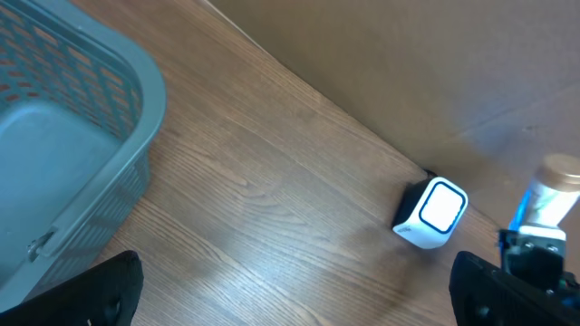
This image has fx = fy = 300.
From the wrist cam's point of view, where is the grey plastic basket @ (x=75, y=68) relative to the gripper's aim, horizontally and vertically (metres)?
0.232 m to the left and 0.027 m up.

